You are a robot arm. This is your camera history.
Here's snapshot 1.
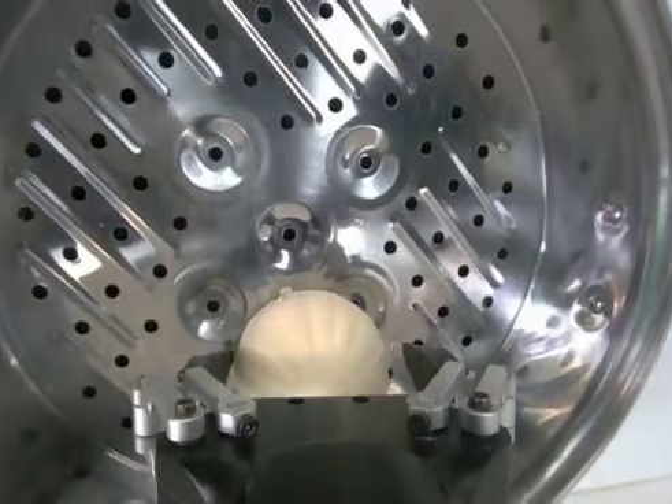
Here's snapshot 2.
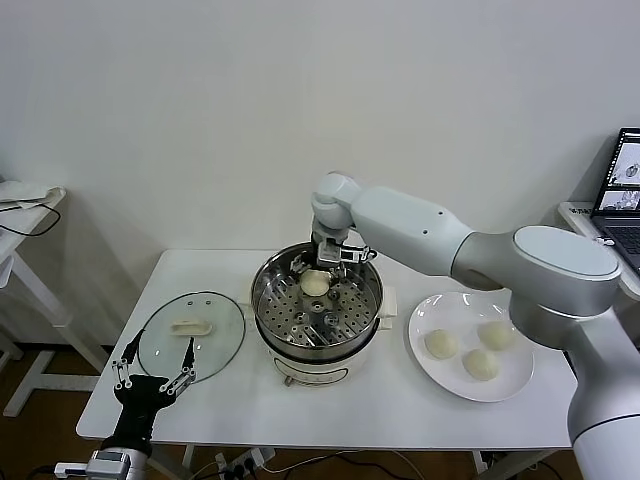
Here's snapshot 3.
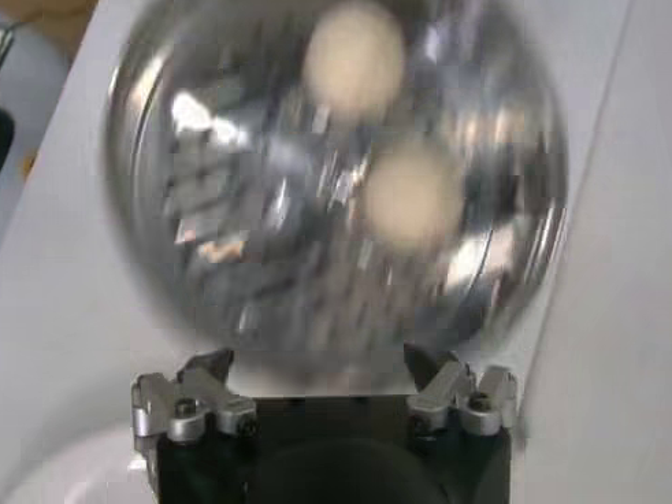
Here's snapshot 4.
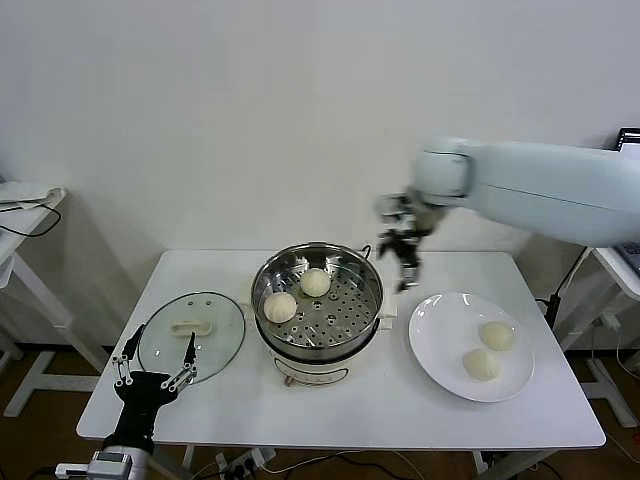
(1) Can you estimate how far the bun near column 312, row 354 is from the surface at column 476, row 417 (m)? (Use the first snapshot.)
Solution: about 0.088 m
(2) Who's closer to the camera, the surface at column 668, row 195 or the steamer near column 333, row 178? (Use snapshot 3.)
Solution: the steamer near column 333, row 178
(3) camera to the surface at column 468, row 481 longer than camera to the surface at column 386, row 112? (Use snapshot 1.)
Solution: no
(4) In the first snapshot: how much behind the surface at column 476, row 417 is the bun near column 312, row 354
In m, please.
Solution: about 0.064 m
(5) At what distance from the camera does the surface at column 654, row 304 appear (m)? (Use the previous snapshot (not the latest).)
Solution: about 0.571 m
